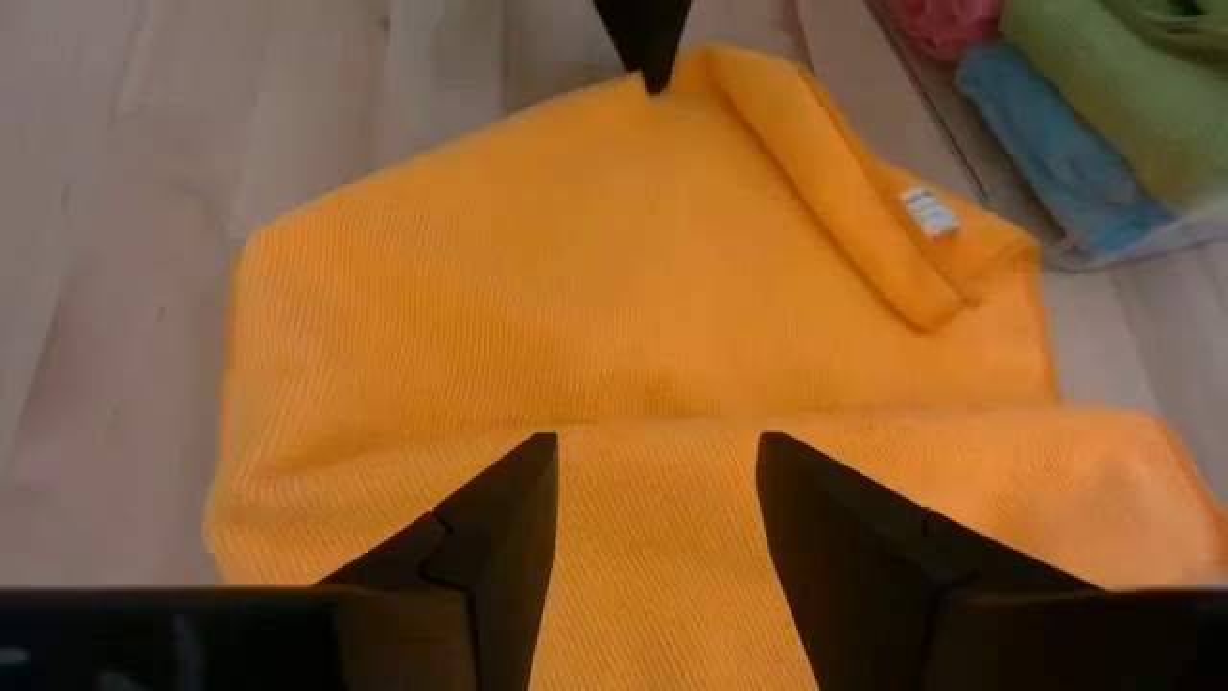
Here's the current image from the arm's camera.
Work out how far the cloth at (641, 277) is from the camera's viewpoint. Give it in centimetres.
22.2 centimetres
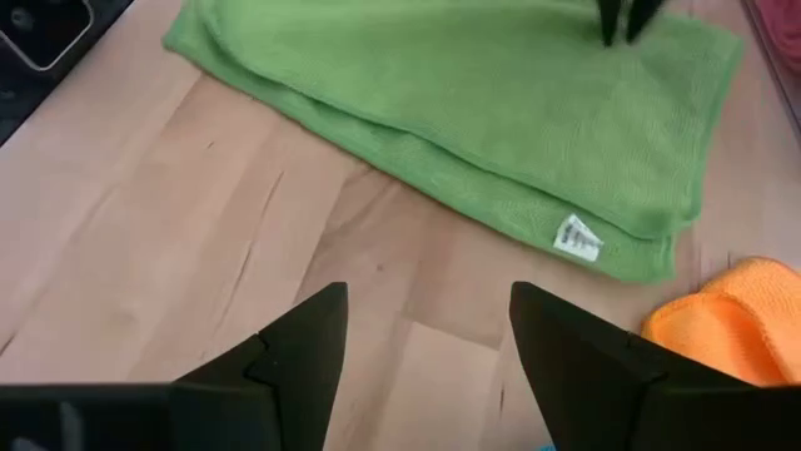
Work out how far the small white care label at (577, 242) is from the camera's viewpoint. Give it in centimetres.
20.5 centimetres
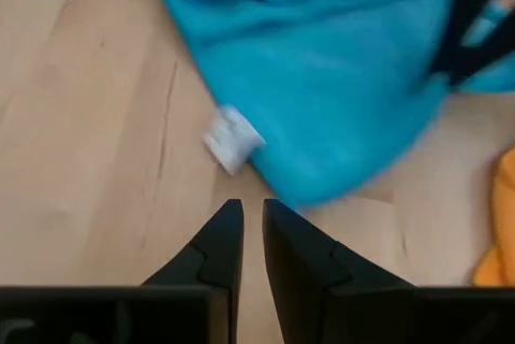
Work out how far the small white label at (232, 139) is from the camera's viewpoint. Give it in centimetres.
16.3 centimetres
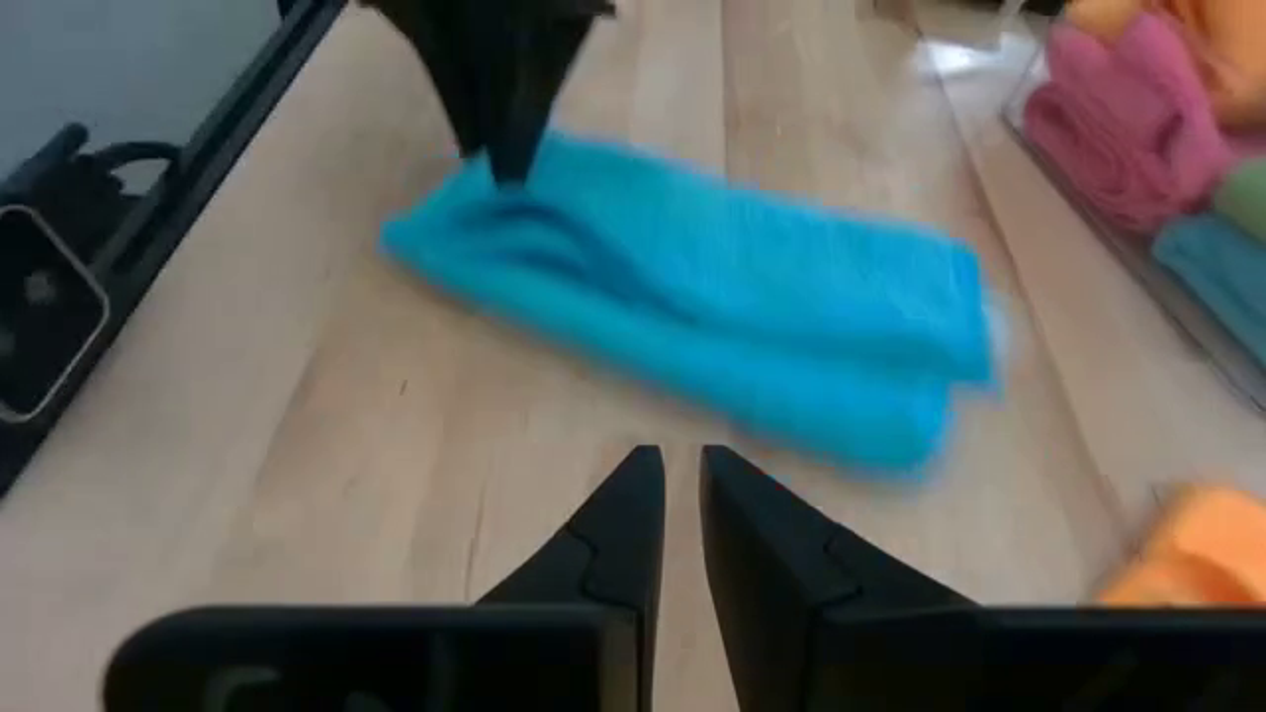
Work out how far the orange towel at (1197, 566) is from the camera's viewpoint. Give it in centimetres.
20.0 centimetres
